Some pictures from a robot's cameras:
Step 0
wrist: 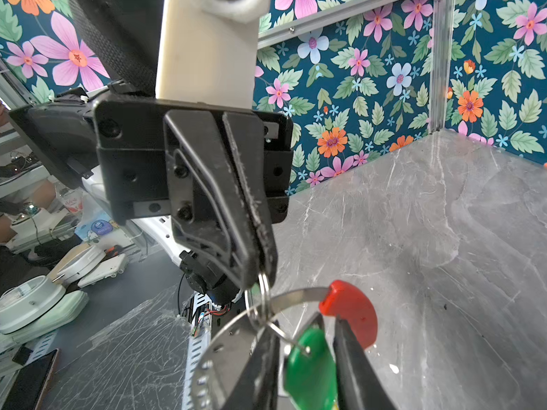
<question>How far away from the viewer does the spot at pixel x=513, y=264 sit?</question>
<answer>34.1 centimeters</answer>
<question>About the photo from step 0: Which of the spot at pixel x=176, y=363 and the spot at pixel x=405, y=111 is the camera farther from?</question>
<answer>the spot at pixel x=405, y=111</answer>
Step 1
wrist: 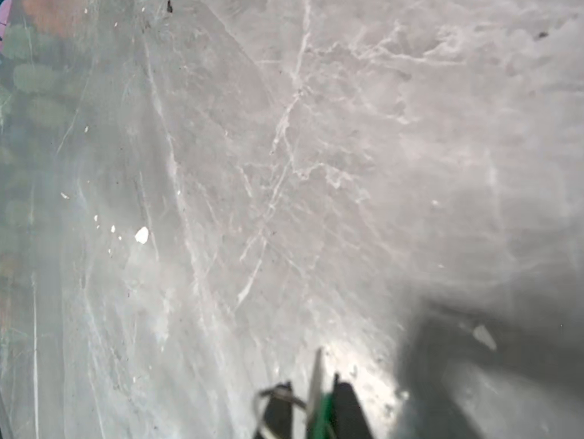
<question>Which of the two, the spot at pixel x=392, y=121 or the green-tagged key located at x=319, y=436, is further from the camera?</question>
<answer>the spot at pixel x=392, y=121</answer>
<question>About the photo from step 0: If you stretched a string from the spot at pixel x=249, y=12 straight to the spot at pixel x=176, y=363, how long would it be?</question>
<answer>51.1 centimeters</answer>
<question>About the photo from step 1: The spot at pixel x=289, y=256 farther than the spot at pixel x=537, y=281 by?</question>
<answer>5.2 centimeters</answer>
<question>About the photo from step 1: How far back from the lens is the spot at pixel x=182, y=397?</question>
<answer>17.8 centimeters</answer>
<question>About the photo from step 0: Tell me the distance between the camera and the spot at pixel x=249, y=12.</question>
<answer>10.2 centimeters</answer>
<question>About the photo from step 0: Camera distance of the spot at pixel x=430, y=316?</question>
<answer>34.1 centimeters</answer>
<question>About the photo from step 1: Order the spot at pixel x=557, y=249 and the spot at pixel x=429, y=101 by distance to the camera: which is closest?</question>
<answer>the spot at pixel x=557, y=249</answer>
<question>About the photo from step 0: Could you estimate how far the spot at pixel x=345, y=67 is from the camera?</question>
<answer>63.4 centimeters</answer>
